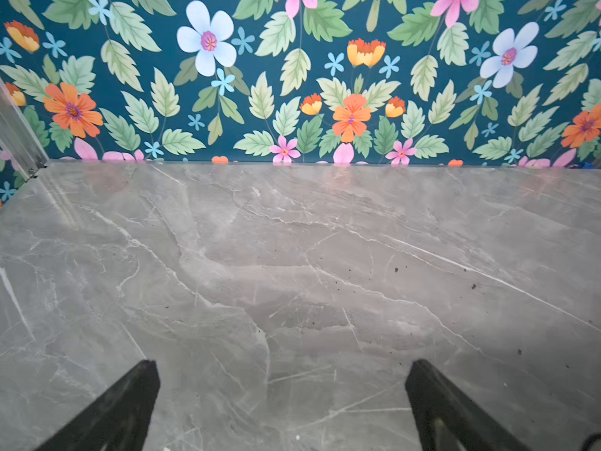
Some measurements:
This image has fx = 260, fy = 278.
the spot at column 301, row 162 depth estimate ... 54.3 centimetres
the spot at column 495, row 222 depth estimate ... 44.0 centimetres
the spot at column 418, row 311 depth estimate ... 31.4 centimetres
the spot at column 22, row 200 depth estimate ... 37.2 centimetres
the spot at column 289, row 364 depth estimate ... 25.6 centimetres
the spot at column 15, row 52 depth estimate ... 36.6 centimetres
